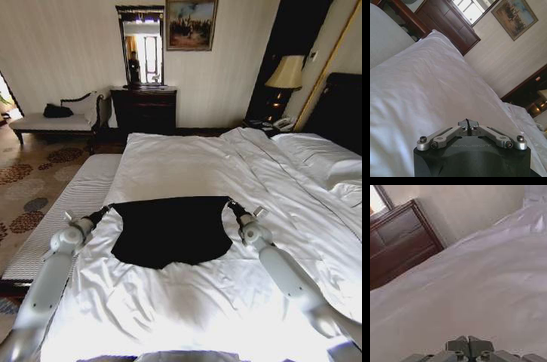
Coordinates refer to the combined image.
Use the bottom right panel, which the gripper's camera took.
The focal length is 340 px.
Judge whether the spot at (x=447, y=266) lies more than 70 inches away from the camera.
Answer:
nope
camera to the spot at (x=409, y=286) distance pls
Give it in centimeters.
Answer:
103.4 centimeters
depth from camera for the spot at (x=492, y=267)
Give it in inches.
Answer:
28.4 inches
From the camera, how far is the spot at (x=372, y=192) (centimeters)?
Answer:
312.0 centimeters
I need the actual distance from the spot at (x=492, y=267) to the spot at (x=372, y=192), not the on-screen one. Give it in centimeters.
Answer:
265.2 centimeters
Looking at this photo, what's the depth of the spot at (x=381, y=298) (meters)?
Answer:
1.104 meters
